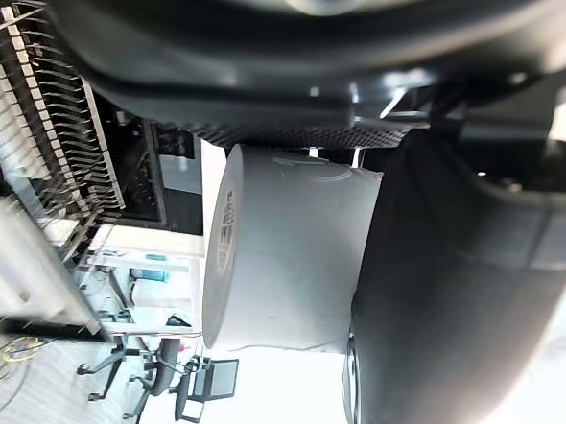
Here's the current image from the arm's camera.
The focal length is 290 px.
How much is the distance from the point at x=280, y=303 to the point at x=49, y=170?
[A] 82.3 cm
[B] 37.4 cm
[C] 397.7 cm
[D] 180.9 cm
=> A
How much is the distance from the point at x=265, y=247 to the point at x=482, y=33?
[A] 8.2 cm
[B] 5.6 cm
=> B
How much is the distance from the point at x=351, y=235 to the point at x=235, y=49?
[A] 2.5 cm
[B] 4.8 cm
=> B
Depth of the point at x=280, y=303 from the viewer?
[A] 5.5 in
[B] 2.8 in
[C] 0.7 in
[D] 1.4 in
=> B
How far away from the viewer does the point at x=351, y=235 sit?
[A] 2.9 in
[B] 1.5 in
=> A
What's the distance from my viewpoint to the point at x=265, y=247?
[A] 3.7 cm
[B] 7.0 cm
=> B
